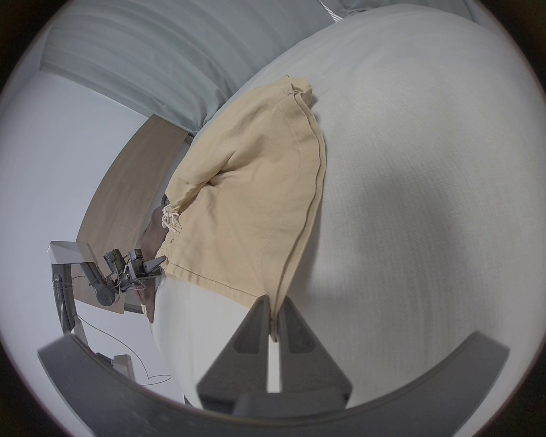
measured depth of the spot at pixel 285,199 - 123 mm
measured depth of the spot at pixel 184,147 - 1129 mm
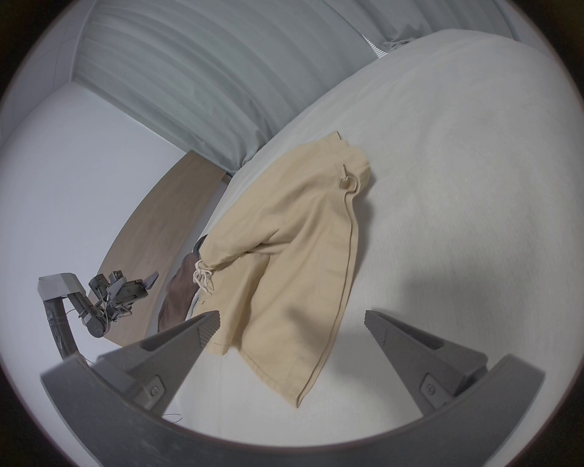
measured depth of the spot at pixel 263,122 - 990 mm
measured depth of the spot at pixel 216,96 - 813 mm
